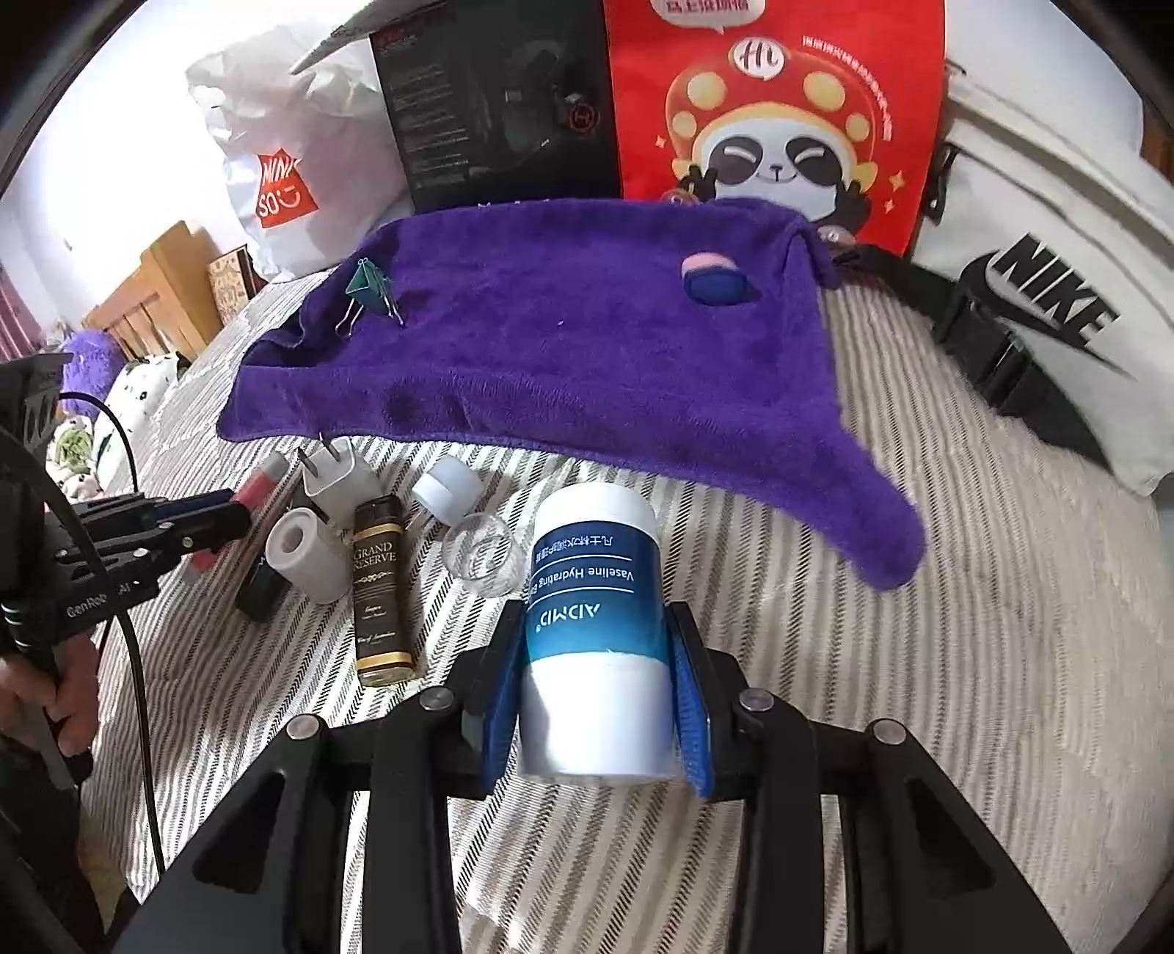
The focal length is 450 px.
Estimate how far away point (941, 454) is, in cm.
17.4
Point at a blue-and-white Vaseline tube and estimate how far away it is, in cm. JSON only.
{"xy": [596, 680], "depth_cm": 8.5}
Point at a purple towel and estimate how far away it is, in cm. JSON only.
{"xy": [552, 329], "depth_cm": 23.7}
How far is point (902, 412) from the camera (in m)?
0.191
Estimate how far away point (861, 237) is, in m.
0.249
